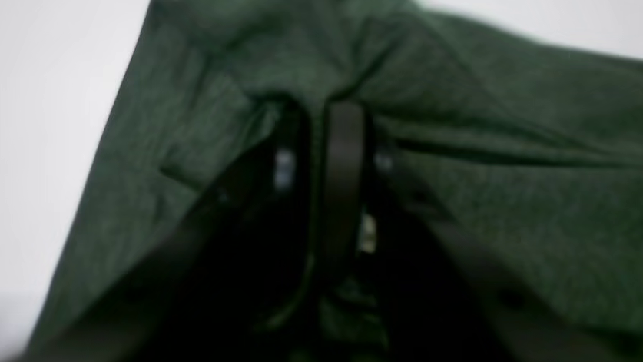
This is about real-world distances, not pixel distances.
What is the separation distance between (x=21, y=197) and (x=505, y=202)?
13.2 centimetres

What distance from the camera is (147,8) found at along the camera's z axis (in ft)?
0.39

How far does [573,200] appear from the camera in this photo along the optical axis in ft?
0.39

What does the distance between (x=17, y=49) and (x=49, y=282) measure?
6.5 cm

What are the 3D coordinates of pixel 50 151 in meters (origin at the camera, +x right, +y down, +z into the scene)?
(-0.073, -0.008, 0.114)

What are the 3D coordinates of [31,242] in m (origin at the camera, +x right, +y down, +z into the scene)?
(-0.075, 0.016, 0.110)

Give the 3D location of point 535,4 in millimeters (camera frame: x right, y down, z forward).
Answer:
(69, -57, 130)

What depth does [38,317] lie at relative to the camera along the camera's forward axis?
108mm

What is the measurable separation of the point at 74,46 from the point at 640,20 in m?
0.18

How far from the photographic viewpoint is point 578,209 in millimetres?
120

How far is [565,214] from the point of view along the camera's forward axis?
120 mm

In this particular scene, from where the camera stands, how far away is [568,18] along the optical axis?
0.427ft

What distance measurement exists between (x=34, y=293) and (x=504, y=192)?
0.422 feet

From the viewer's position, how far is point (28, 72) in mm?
116

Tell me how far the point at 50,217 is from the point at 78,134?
23mm

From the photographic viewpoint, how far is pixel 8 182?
11.2 cm

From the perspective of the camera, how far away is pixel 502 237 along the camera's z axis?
118mm
